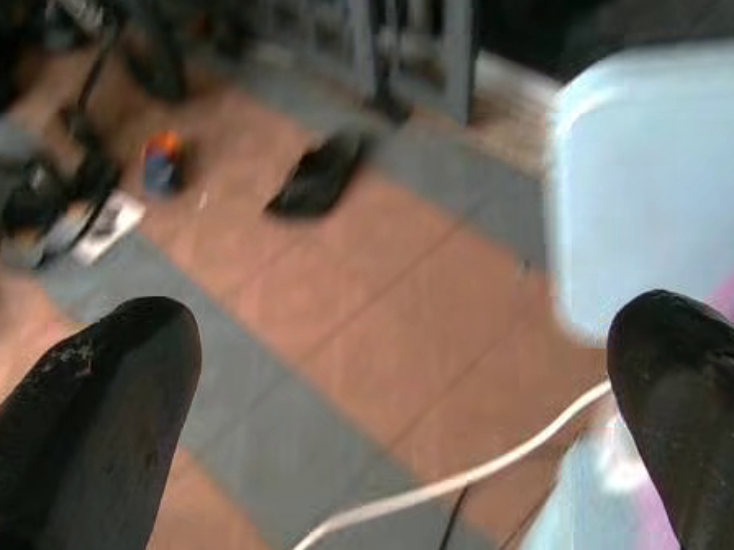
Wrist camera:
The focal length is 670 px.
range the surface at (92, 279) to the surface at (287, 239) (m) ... 0.320
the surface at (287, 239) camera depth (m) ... 1.049
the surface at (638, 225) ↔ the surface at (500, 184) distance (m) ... 0.720
